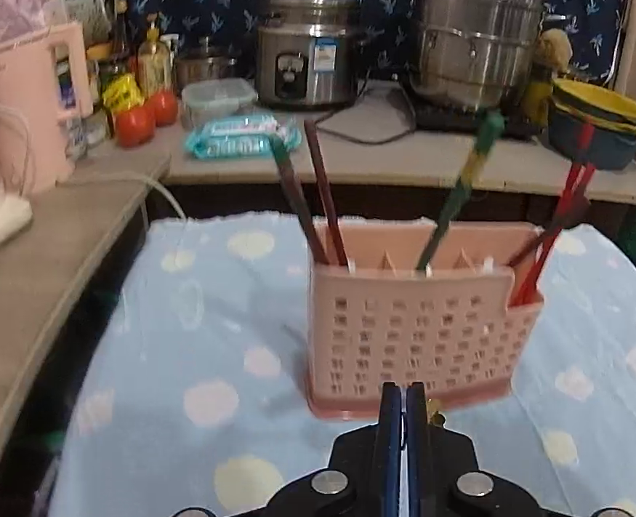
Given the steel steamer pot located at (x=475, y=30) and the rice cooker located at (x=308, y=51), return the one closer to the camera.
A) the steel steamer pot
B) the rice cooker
A
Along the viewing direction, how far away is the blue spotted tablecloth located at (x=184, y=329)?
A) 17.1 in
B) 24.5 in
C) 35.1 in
A
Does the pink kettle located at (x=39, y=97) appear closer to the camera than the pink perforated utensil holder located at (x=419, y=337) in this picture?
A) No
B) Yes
A
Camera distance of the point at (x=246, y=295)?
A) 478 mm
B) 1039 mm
A
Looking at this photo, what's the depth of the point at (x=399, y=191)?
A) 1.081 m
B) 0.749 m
B
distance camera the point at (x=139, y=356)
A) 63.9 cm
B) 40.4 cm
B
